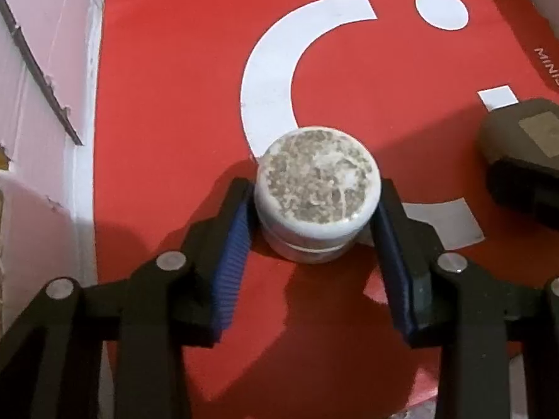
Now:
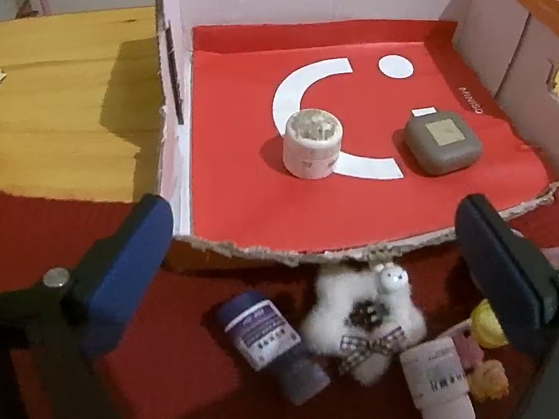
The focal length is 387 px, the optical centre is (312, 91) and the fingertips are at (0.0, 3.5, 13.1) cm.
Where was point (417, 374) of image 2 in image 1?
out of view
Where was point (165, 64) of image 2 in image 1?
[7, 55]
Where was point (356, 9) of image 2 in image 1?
out of view
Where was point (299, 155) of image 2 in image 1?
[292, 241]
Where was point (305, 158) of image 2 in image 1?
[305, 247]
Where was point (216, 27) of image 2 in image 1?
out of view
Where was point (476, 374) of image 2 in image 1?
out of view
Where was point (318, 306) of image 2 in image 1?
out of view
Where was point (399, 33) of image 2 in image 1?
out of view
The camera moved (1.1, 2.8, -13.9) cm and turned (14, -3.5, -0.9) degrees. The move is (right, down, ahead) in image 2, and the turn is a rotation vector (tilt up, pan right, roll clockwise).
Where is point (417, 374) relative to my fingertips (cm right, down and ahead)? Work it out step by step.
In image 1: out of view, so can't triangulate
Depth by eye ≈ 13.5 cm
Right of the camera ≈ 4.7 cm
Down from the camera ≈ 12.7 cm
Offset = (right, down, depth) - fingertips = (4.7, 12.7, 13.5) - (0.0, 3.5, 13.1) = (4.7, 9.2, 0.4) cm
Between the fingers? no
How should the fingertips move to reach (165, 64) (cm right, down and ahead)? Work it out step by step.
In image 1: (7, 55)
Lens distortion: too large to triangulate
Depth by eye ≈ 21.6 cm
Right of the camera ≈ -8.6 cm
Down from the camera ≈ -1.6 cm
Offset = (right, down, depth) - fingertips = (-8.6, -1.6, 21.6) - (0.0, 3.5, 13.1) = (-8.6, -5.1, 8.5) cm
Between the fingers? no
